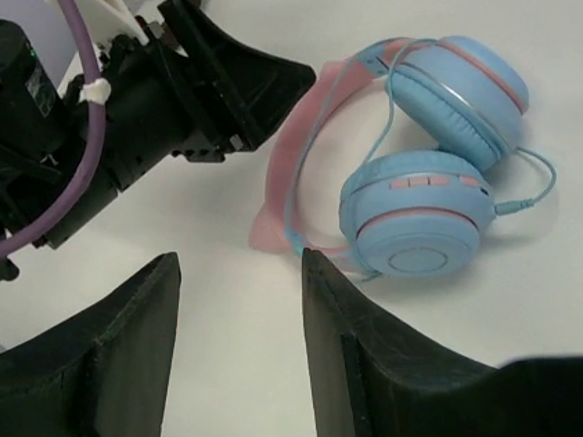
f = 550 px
Query: How far does the camera sit from the white strap at (99,93)? Round it.
Result: 25 cm
Query: Give the depth of pixel (374,327) relative to the camera. Round it.
Result: 9 cm
Query: From the camera's point of view, how much farther is pixel (377,176) than pixel (87,335)? Round it.
Result: 22 cm
Query: Which of pixel (209,252) and pixel (144,275) is at the front, depth-wise?
Result: pixel (144,275)
Query: Give the depth of pixel (342,130) relative to the camera. Round it.
Result: 44 cm
Query: What's the range from the camera to pixel (213,93)? Round it.
Result: 31 cm
Query: Pixel (213,93) is how far from pixel (87,335)? Round it.
Result: 24 cm
Query: I want to know how far pixel (209,252) is from the white strap at (99,93). Round it.
Result: 23 cm
